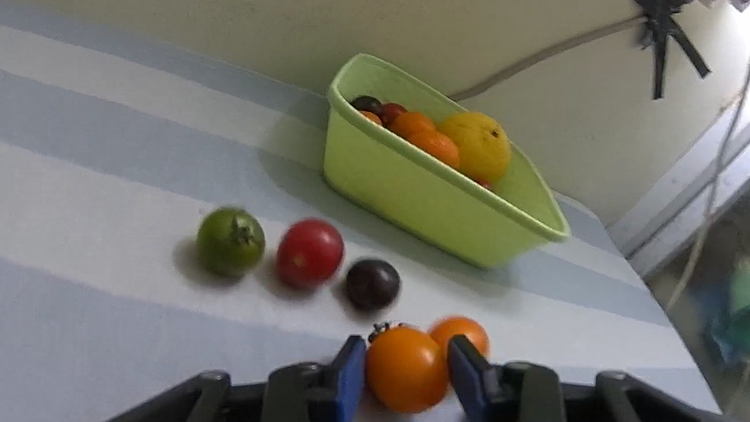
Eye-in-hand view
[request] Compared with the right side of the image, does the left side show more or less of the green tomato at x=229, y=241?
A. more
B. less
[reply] A
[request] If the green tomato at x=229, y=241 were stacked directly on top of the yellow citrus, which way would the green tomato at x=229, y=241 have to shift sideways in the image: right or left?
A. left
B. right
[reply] B
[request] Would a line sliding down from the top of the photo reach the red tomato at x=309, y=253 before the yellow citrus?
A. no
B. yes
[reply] A
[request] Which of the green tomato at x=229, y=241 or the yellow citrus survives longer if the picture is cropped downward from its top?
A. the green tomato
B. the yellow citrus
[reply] A
